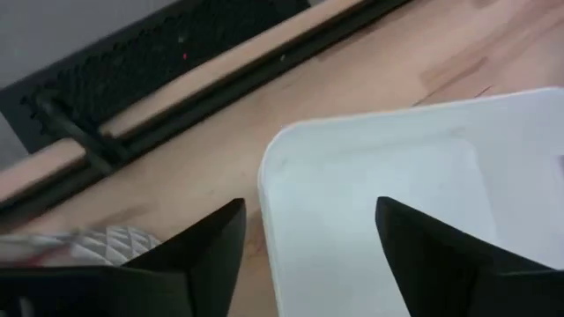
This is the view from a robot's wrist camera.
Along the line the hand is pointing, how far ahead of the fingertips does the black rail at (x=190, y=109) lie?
146 millimetres.
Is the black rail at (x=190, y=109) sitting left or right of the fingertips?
Left.
